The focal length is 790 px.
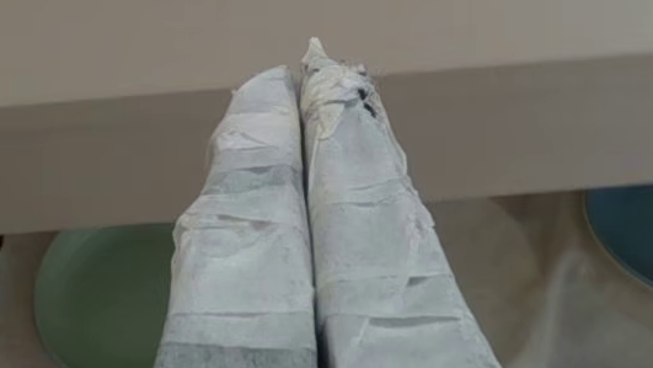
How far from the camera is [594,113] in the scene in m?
0.31

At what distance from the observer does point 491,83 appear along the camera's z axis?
11.53 inches

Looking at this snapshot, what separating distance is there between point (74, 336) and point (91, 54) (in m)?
0.43

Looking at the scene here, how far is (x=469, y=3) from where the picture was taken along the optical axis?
0.31 meters

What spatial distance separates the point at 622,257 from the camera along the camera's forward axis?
690 millimetres

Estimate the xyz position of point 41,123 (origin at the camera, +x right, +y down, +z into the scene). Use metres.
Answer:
(-0.106, -0.022, 0.282)

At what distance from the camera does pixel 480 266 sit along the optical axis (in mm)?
711

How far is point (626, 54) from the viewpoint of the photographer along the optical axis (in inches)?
11.38

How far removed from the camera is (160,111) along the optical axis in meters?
0.28

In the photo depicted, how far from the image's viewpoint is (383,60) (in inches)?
11.24

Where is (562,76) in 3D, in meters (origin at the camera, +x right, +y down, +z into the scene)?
(0.084, -0.039, 0.294)

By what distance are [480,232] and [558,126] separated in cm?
42.1

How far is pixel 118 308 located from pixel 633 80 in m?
0.51

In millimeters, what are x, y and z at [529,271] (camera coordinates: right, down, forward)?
(171, 74, 708)

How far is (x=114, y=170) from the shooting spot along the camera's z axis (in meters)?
0.31
